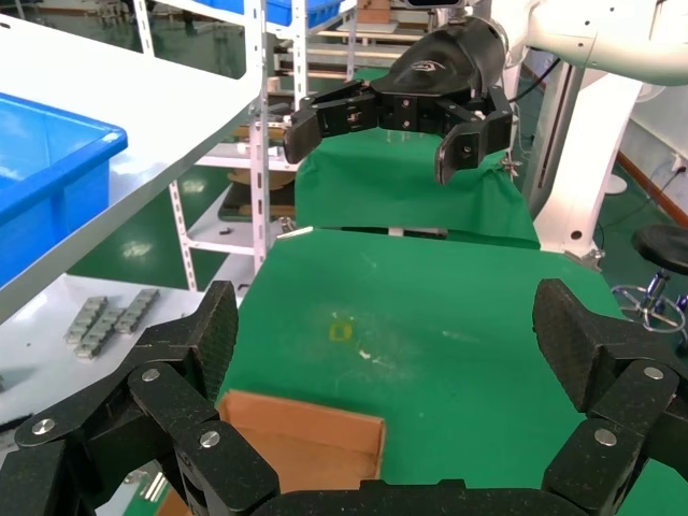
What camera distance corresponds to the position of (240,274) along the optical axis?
1.94 meters

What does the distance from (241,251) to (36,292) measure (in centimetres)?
135.8

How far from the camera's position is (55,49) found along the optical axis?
621 mm

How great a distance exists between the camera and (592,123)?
1625 mm

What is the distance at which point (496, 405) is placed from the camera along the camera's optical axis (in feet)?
1.87

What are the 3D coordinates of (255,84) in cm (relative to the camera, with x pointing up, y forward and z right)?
(24.3, 65.7, -12.4)

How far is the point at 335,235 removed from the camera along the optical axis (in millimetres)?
883

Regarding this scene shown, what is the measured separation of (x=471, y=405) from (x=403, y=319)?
17.0cm

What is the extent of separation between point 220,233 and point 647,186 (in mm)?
2758

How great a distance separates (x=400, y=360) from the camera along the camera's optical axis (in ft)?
2.06

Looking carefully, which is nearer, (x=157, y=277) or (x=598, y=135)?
(x=598, y=135)

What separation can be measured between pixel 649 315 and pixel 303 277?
1800mm

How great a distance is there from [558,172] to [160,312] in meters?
1.51

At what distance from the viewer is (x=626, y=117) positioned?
1.58 metres

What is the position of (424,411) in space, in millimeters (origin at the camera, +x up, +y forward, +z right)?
(-185, 560, 97)

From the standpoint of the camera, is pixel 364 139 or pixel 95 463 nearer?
pixel 95 463

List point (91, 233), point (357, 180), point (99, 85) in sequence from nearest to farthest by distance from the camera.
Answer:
point (91, 233)
point (99, 85)
point (357, 180)

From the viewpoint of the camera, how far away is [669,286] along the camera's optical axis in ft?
7.22

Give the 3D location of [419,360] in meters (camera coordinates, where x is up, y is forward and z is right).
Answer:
(-0.139, 0.629, 0.102)

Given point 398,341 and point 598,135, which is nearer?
point 398,341

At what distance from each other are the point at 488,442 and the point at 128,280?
193.3cm

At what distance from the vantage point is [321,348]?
25.12 inches

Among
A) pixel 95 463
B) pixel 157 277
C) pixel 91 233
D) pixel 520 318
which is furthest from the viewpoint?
pixel 157 277
